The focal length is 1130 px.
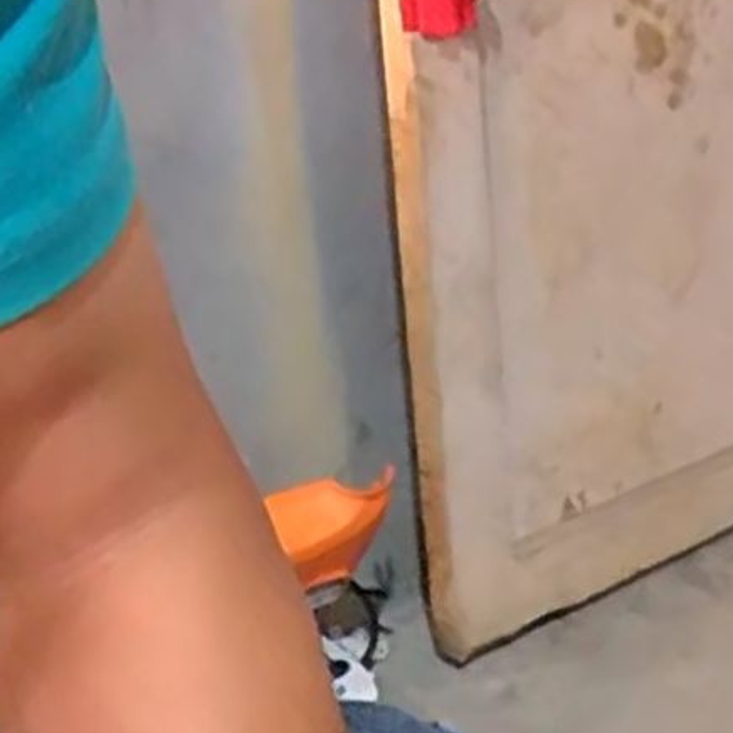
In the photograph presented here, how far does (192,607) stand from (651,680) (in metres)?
1.013

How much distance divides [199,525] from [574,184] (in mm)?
989

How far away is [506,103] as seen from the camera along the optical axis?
3.820ft

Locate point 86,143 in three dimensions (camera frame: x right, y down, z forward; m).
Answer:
(-0.065, -0.052, 0.262)

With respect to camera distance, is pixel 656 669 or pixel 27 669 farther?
pixel 656 669

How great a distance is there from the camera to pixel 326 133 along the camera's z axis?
1212mm

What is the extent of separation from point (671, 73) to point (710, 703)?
687 mm

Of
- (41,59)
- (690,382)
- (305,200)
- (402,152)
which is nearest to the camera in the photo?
(41,59)

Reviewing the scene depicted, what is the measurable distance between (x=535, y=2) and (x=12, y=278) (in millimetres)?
1012

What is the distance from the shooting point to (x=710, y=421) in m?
1.454

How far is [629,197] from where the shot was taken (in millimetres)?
1272

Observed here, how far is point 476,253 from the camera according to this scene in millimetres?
1111

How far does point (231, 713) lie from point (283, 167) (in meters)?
1.009

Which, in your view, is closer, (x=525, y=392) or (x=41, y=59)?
(x=41, y=59)

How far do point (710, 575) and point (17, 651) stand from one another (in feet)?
3.744

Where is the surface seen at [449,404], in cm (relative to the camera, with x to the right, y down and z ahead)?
(8.5, 3.7, 115.8)

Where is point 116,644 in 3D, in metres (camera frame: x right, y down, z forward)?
(-0.059, 0.066, 0.279)

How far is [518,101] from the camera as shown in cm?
116.8

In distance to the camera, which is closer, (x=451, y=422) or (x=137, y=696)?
(x=137, y=696)

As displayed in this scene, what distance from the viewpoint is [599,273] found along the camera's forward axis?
1.251m

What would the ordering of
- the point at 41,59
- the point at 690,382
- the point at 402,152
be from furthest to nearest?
the point at 690,382 → the point at 402,152 → the point at 41,59

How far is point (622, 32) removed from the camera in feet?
4.068

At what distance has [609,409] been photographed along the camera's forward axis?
1278 millimetres
